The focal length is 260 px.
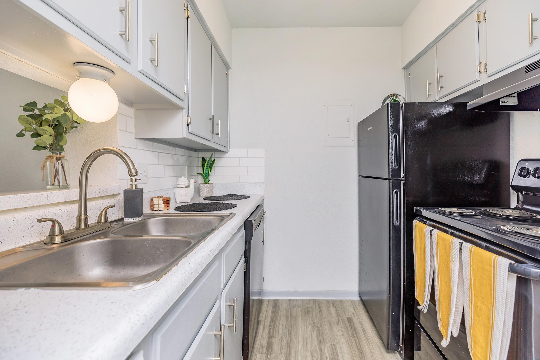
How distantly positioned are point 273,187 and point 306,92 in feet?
3.20

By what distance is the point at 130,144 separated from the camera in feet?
4.70

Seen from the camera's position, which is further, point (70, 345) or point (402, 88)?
point (402, 88)

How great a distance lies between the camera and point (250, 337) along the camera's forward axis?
159cm

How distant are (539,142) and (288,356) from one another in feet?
6.37

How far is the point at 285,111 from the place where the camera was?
2.48 m

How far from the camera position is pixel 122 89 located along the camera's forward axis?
3.84 ft

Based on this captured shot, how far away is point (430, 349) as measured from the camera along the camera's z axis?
1.34 meters

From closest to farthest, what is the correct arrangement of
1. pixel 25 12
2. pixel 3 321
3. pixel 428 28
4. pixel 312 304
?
pixel 3 321 < pixel 25 12 < pixel 428 28 < pixel 312 304

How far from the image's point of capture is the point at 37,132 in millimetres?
976

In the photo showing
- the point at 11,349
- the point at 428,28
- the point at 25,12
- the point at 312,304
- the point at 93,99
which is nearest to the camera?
the point at 11,349

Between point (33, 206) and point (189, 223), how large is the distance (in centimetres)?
59

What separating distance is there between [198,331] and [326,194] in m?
1.90

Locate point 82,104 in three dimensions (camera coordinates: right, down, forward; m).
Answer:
(-0.68, -0.27, 0.93)

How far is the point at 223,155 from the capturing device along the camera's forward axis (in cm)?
253

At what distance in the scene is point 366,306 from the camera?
7.07 ft

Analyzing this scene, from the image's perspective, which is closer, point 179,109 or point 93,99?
point 93,99

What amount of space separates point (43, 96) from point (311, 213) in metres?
2.05

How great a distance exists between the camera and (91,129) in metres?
1.26

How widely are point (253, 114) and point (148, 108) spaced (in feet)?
3.96

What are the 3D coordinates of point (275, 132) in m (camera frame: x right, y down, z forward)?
(0.05, -0.46, 2.49)

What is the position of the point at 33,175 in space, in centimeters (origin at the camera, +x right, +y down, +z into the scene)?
(-91, -2, 99)

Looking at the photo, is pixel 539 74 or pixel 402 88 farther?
pixel 402 88
